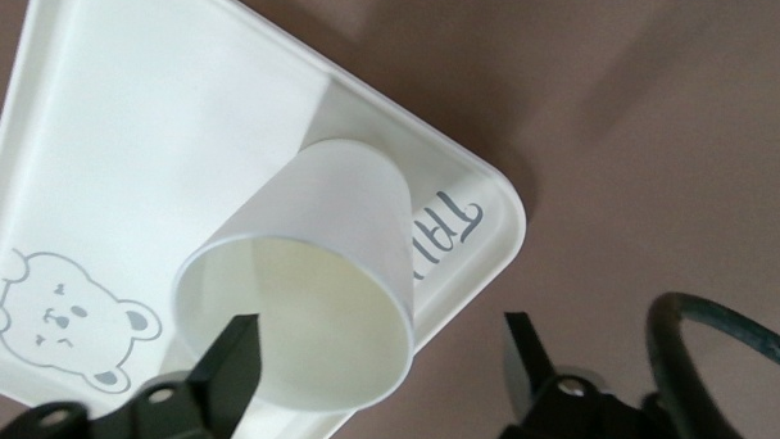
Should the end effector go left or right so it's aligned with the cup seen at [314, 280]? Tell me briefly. Left, no doubt.
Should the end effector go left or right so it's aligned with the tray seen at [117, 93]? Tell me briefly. Left, no doubt.
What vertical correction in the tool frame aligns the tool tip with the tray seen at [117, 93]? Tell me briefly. Roughly 8 centimetres up.
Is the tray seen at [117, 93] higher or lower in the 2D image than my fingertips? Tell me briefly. The tray seen at [117, 93] is higher in the 2D image.
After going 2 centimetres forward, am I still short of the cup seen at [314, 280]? yes
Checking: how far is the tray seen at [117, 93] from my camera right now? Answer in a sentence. It's about 22 centimetres away.
